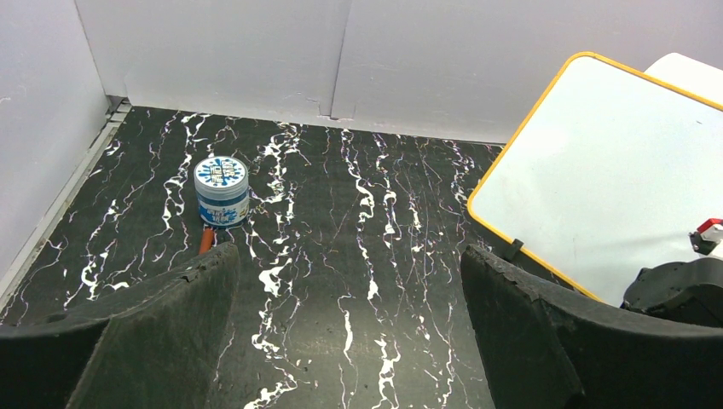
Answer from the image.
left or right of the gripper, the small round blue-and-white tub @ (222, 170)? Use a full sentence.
In the photo, the small round blue-and-white tub is found to the left of the gripper.
